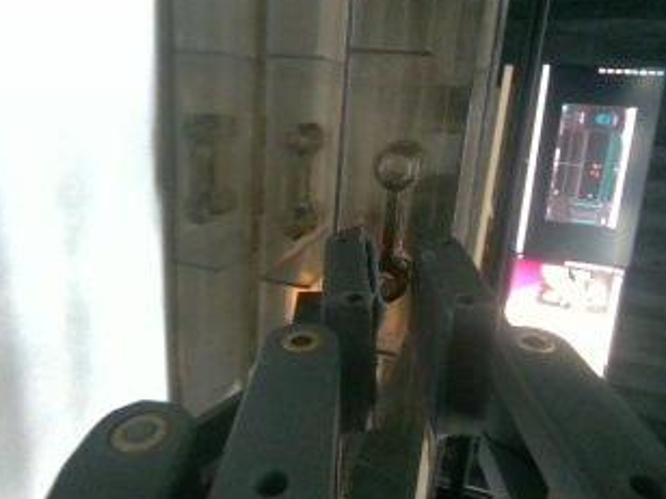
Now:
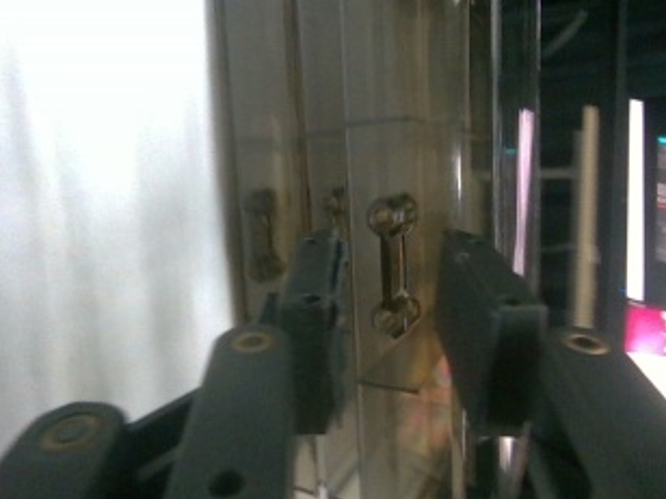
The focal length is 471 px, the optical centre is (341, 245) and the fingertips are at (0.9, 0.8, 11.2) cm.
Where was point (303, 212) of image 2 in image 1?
[255, 145]
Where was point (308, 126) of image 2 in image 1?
[270, 42]
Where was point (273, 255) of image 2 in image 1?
[216, 194]
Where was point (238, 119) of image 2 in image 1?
[180, 21]
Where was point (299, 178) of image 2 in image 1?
[252, 103]
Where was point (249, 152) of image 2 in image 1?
[192, 65]
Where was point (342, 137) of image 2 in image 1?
[323, 65]
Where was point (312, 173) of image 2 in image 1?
[271, 101]
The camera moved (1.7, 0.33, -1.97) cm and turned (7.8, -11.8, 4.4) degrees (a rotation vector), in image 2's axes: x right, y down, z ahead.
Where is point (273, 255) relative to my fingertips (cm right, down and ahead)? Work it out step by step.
In image 1: (216, 194)
Lens distortion: small
Without the rotation = (216, 194) rotated by (-7.8, 11.8, -4.4) degrees = (315, 265)
Parallax in x = 315 - 273 = 42 px
Pixels from centre = 315 - 341 = -26 px
Depth = (focal length * move right - pixels from centre * move ahead) / parallax = (471 * 1.7 - (-26) * (-1.97)) / 42 = (800.7 - 51.22) / 42 = 749.48 / 42 = 17.8 cm
Right of the camera = (x - centre x) * depth / focal length = (273 - 341) * 17.8 / 471 = -2.6 cm
Down from the camera = (y - centre y) * depth / focal length = (255 - 245) * 17.8 / 471 = 0.4 cm
From the fingertips = (right, down, depth) - fingertips = (-2.6, 0.4, 17.8) - (0.9, 0.8, 11.2) = (-3.5, -0.4, 6.6) cm
Would closing now pinch that exact spot? no
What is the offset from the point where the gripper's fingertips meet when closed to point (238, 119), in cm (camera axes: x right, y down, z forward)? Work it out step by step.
In image 1: (180, 21)
Lens distortion: small
Without the rotation = (180, 21) rotated by (-7.8, 11.8, -4.4) degrees = (275, 112)
Parallax in x = 275 - 238 = 37 px
Pixels from centre = 275 - 341 = -66 px
Depth = (focal length * move right - pixels from centre * move ahead) / parallax = (471 * 1.7 - (-66) * (-1.97)) / 37 = (800.7 - 130.02) / 37 = 670.68 / 37 = 18.1 cm
Right of the camera = (x - centre x) * depth / focal length = (238 - 341) * 18.1 / 471 = -4.0 cm
Down from the camera = (y - centre y) * depth / focal length = (119 - 245) * 18.1 / 471 = -4.8 cm
From the fingertips = (right, down, depth) - fingertips = (-4.0, -4.8, 18.1) - (0.9, 0.8, 11.2) = (-4.9, -5.6, 6.9) cm
Would closing now pinch that exact spot? no
